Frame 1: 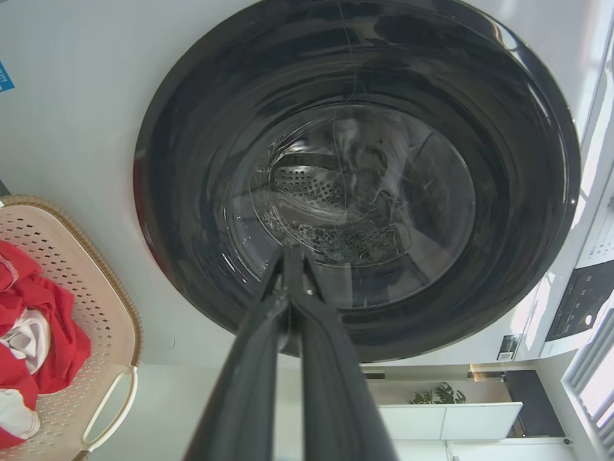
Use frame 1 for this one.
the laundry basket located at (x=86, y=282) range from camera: 41.3 cm.
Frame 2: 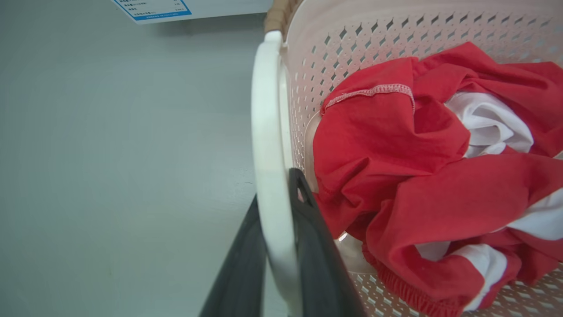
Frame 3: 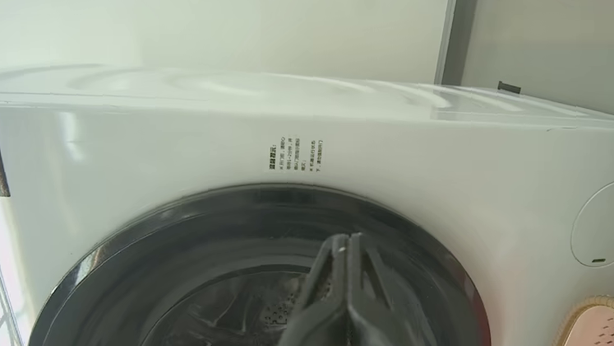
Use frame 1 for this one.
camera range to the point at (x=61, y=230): 36.0 cm.
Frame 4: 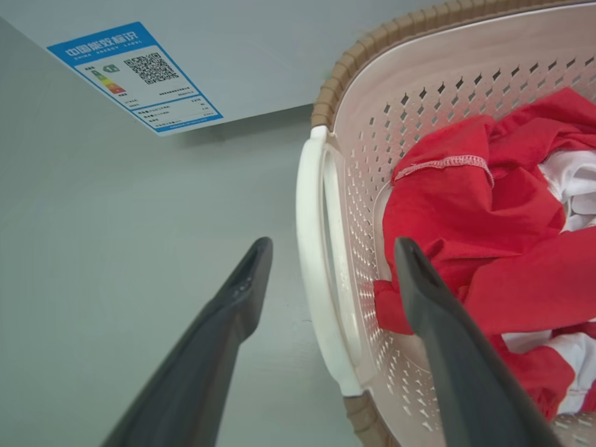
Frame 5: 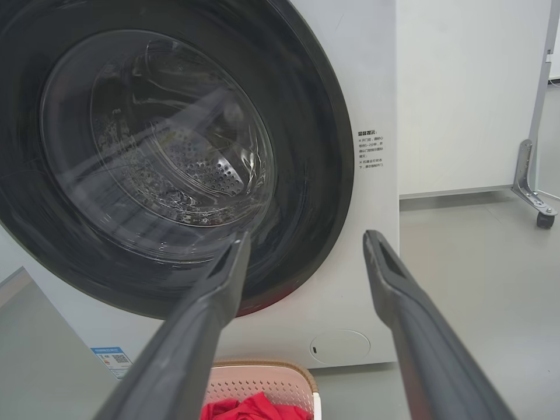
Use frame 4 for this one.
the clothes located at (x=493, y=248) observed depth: 17.2 cm.
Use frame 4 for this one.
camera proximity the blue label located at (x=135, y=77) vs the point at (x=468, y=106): The point at (x=468, y=106).
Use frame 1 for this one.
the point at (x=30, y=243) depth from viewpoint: 36.4 cm.
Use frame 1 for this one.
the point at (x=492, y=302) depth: 39.6 cm.
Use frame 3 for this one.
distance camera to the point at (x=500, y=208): 39.9 cm.
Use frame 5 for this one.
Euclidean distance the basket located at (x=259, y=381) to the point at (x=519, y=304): 58.8 cm.
